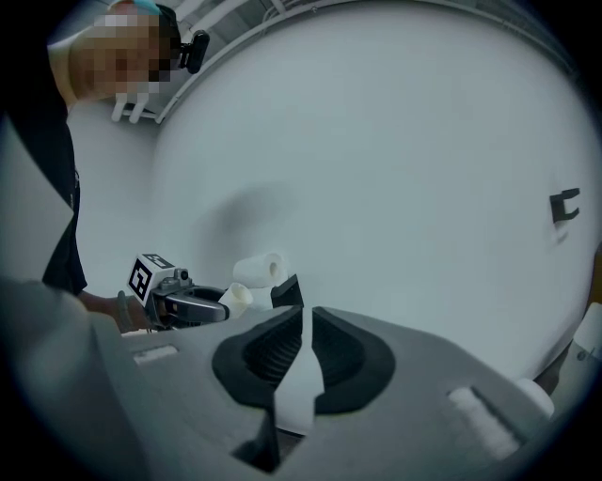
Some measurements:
### depth check: the spot at pixel (251, 212) beyond the roll at (258, 270)?
yes

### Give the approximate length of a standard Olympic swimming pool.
50 metres

### is the spot at pixel (374, 254) closer than 5.4 in to the camera
no

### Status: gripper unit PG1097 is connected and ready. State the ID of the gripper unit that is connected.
PG1097

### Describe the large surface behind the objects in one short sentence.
It is a plain, smooth, pale surface.

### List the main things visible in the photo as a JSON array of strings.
["person", "gripper jaws", "hand-held gripper with a marker cube", "white rolls", "dark bracket-shaped object"]

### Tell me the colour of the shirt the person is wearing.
The person's shirt is black.

### Pick the nearer of the spot at pixel (327, 274) and the spot at pixel (185, 245).
spot at pixel (327, 274)

